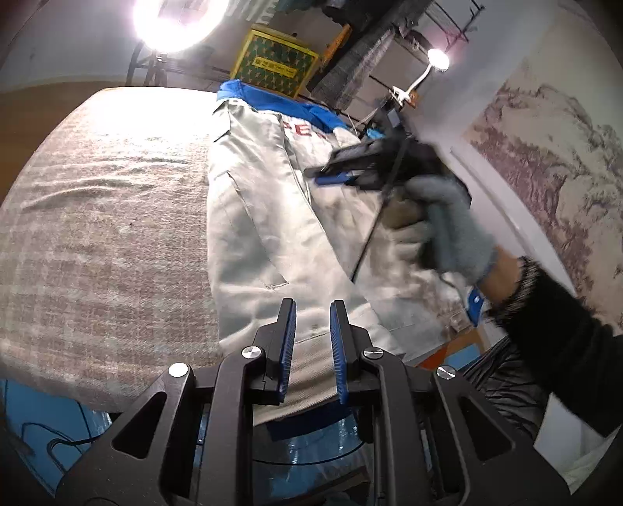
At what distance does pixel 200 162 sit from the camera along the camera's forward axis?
0.322 metres

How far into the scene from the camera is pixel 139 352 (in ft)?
0.476

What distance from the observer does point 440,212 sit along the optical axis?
221 mm

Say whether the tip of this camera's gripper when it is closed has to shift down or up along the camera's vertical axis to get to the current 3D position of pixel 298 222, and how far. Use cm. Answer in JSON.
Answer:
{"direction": "up", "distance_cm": 6.5}

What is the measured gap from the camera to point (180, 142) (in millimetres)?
330

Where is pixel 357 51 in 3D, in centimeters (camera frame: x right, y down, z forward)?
(18.9, -83.3, 75.0)

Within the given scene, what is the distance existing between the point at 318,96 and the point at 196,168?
86.6cm

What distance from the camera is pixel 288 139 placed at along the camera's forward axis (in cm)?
41.5

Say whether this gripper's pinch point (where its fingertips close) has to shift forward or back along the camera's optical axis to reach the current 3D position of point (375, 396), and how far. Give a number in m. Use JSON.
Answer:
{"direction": "back", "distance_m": 0.064}

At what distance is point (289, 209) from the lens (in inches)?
11.68

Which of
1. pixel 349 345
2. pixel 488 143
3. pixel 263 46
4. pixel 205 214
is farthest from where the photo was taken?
pixel 488 143

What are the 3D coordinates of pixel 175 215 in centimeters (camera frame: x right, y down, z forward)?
(-16.2, -3.8, 24.9)

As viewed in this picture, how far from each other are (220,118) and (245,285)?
32.2 cm

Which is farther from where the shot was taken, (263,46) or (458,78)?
(458,78)

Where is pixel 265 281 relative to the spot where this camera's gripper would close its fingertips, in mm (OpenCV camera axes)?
(-44, -3, 88)

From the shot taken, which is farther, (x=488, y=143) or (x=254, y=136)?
(x=488, y=143)

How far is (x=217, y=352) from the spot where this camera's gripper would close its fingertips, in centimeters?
10.8

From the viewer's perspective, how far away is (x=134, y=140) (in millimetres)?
281

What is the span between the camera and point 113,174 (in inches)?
9.07

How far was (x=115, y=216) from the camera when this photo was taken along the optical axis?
0.206m

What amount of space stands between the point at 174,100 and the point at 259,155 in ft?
1.007

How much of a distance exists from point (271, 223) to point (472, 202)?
136.3 cm

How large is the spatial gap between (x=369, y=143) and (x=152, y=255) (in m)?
0.266

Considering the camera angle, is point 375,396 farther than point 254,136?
No

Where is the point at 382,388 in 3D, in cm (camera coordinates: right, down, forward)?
(2.1, 4.3, 6.2)

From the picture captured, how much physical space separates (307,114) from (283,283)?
541 millimetres

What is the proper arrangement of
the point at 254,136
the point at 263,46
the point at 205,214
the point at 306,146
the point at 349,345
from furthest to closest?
the point at 263,46
the point at 306,146
the point at 254,136
the point at 205,214
the point at 349,345
